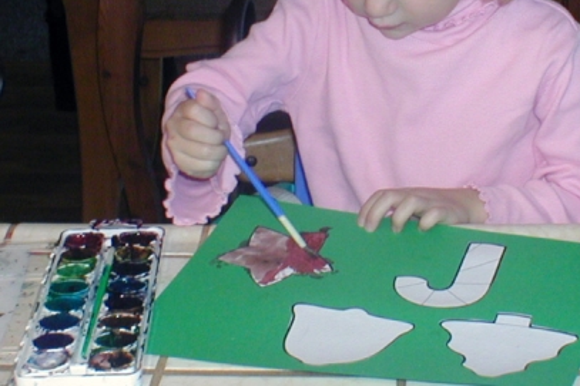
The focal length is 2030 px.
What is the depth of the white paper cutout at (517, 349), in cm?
139.9
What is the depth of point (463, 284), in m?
1.467
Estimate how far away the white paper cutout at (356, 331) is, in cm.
140.8
